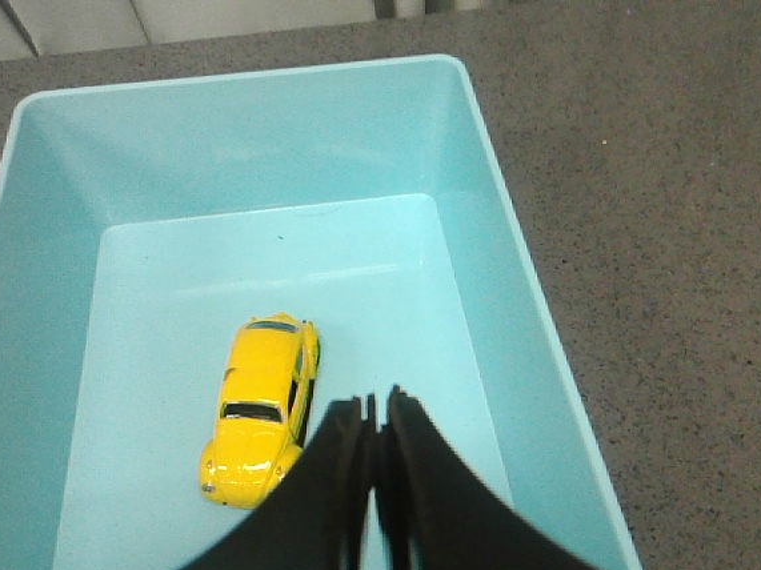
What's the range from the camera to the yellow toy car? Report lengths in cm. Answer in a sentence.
I'd estimate 31.4 centimetres.
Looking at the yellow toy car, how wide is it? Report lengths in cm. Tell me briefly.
Around 4.5 centimetres, I'd say.
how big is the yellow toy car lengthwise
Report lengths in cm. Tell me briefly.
Somewhere around 9.9 centimetres.
